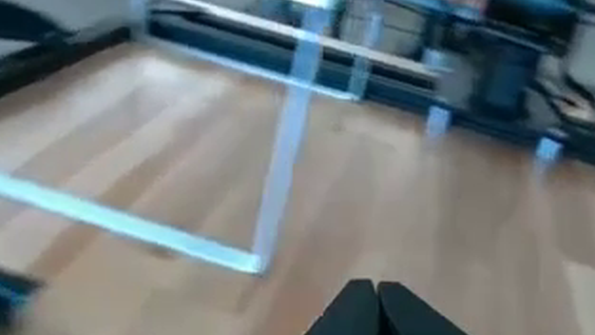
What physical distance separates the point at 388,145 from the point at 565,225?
0.154 metres

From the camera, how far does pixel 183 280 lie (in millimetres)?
310

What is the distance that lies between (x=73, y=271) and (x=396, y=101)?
382 millimetres

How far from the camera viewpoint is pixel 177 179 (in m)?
0.401

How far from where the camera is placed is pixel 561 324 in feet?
1.108

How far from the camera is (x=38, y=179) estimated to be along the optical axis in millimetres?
368

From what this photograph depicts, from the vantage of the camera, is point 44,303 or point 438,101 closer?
point 44,303

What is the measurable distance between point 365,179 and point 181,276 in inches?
7.24

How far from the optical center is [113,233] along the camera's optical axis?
0.336m

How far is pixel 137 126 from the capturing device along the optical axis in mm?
457

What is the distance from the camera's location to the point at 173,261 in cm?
32.4

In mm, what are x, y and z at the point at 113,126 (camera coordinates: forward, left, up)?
(449, 131, 29)

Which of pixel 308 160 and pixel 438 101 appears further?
pixel 438 101

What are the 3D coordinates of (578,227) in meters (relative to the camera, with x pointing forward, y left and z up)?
(0.451, -0.212, -0.045)

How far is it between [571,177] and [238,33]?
0.357 m

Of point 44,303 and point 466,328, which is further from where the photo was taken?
point 466,328

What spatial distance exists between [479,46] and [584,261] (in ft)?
0.821

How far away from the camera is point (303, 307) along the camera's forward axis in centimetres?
31.0

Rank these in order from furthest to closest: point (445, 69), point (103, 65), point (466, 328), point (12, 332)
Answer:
point (445, 69) → point (103, 65) → point (466, 328) → point (12, 332)

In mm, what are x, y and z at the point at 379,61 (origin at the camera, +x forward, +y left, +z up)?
(668, -89, 113)

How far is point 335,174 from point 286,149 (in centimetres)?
15.6

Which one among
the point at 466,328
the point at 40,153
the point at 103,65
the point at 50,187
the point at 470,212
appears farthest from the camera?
the point at 103,65

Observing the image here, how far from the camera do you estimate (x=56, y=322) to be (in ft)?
0.881
